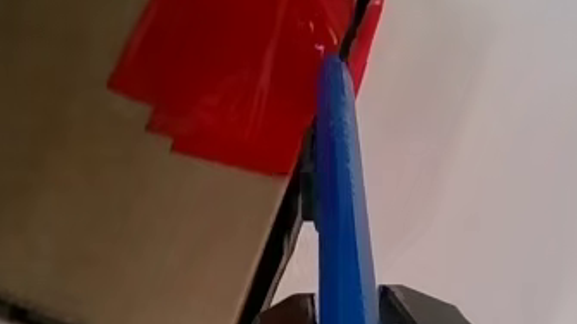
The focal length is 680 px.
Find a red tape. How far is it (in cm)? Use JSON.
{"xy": [235, 50], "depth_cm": 13.5}
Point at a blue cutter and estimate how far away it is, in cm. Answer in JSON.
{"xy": [345, 290], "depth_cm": 8.0}
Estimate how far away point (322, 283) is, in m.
0.083
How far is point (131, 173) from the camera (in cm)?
12.9
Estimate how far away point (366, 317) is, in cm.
7.7
